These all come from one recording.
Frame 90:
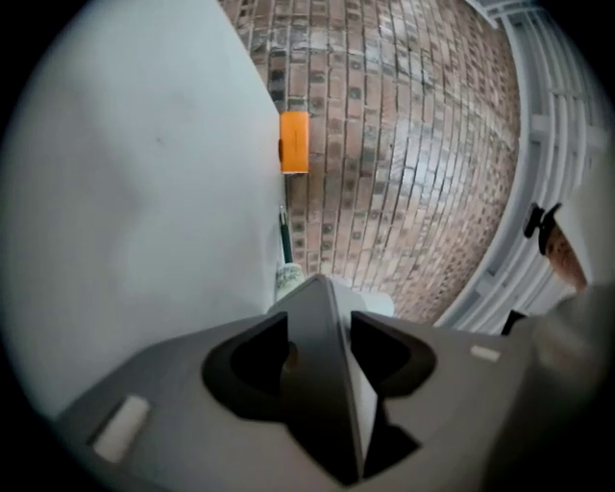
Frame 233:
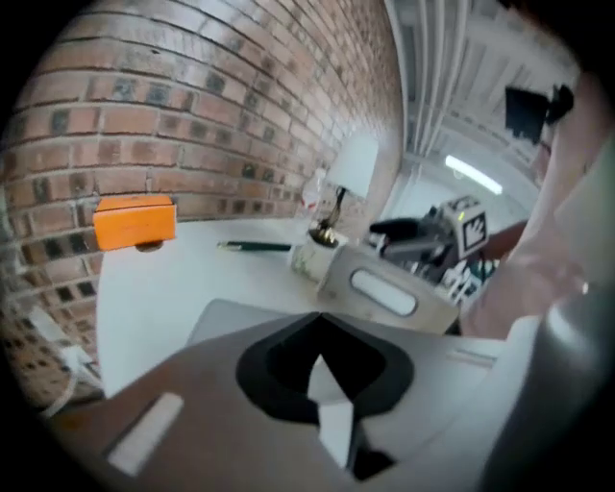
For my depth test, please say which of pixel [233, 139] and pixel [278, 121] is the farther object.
pixel [278, 121]
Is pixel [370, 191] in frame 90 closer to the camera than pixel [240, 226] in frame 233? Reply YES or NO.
NO
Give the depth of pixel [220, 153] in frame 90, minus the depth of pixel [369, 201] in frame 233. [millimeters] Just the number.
-1704
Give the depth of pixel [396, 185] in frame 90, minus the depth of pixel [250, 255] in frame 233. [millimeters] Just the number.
182
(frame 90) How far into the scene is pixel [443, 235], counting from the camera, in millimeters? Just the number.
635
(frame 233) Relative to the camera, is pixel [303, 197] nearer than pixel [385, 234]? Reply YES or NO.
NO
